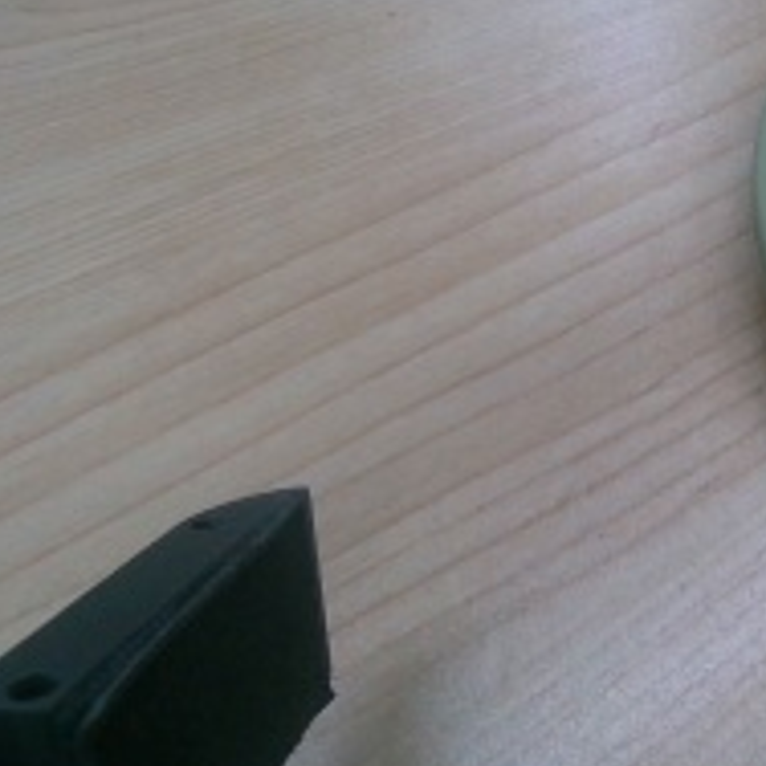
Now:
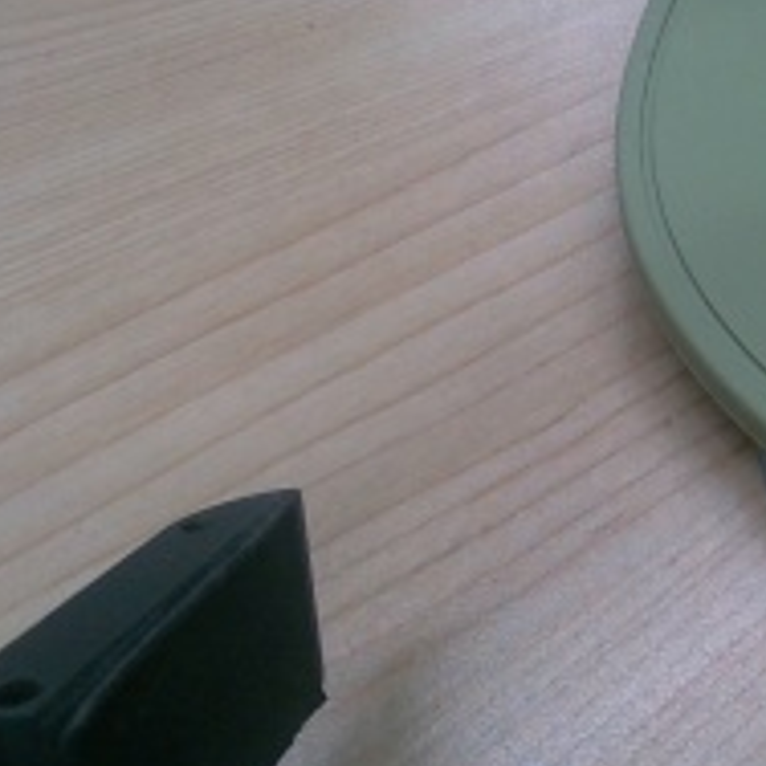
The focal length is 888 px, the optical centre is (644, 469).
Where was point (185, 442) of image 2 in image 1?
[294, 402]
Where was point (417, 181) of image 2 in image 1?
[505, 161]
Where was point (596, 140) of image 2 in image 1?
[676, 125]
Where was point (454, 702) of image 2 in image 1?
[569, 648]
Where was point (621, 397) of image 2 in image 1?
[715, 365]
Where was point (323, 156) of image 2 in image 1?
[413, 136]
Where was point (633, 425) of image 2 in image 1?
[728, 392]
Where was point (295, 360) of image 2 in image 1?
[397, 327]
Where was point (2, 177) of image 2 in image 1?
[100, 151]
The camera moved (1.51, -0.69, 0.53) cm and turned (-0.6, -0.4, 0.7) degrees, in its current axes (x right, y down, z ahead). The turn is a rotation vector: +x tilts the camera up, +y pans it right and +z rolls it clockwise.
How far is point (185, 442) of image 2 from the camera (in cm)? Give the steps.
Same point in image 1: (294, 402)
Lens distortion: small
Without the rotation = (294, 402) rotated by (0.6, 0.4, -0.7) degrees = (300, 397)
Shift in x = 300 - 185 = 115 px
Pixels from centre = 300 - 644 = -344 px
Depth = (focal length * move right - pixels from centre * move ahead) / shift = (888 * 1.51 - (-344) * 0.53) / 115 = (1340.88 - (-182.32)) / 115 = 1523.2 / 115 = 13.2 cm
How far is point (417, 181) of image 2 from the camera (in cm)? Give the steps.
Same point in image 1: (505, 161)
Lens distortion: small
Without the rotation = (505, 161) rotated by (0.6, 0.4, -0.7) degrees = (507, 153)
Shift in x = 507 - 417 = 90 px
Pixels from centre = 507 - 644 = -137 px
Depth = (focal length * move right - pixels from centre * move ahead) / shift = (888 * 1.51 - (-137) * 0.53) / 90 = (1340.88 - (-72.61)) / 90 = 1413.49 / 90 = 15.7 cm
